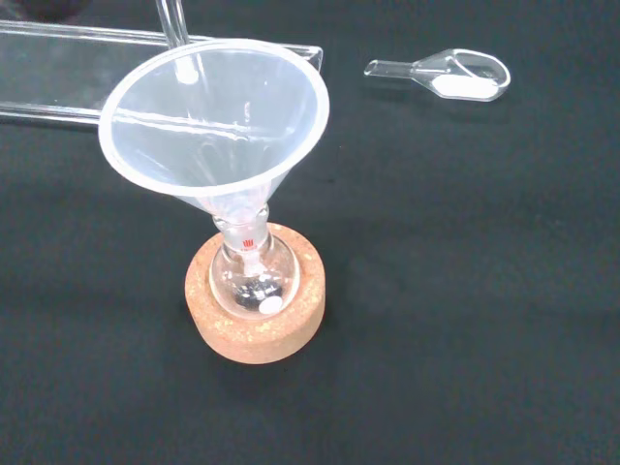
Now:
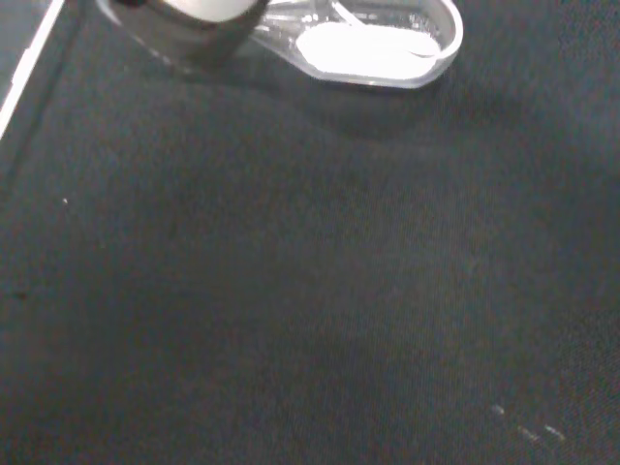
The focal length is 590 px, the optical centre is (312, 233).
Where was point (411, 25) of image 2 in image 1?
[485, 75]
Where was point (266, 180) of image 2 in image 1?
[427, 139]
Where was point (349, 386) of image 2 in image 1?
[477, 212]
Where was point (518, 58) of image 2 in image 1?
[534, 90]
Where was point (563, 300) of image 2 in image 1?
[563, 181]
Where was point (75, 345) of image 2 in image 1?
[357, 200]
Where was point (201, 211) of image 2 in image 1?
[400, 151]
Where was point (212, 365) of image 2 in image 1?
[417, 206]
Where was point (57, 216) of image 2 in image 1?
[336, 154]
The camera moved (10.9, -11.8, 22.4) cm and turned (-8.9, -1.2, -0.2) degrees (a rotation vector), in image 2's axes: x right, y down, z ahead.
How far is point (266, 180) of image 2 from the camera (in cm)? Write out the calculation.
Match in image 1: (427, 139)
Lens distortion: small
With the camera's turn undone = (427, 139) rotated by (8.9, 1.2, 0.2) degrees = (445, 42)
Shift in x = 445 - 266 = 179 px
Pixels from centre = 445 - 312 = 133 px
Depth = (focal length · move right - pixels from centre · move ahead) / shift = (590 · 10.9 - 133 · 22.4) / 179 = (6431 - 2979.2) / 179 = 3451.8 / 179 = 19.3 cm
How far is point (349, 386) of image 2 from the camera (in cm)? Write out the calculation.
Match in image 1: (477, 212)
Lens distortion: small
With the camera's turn undone = (477, 212) rotated by (8.9, 1.2, 0.2) degrees = (494, 119)
Shift in y = 119 - 386 = -267 px
Pixels from centre = 119 - 233 = -114 px
Depth = (focal length · move down - pixels from centre · move ahead) / shift = (590 · (-11.8) - (-114) · 22.4) / (-267) = (-6962 - (-2553.6)) / (-267) = -4408.4 / (-267) = 16.5 cm
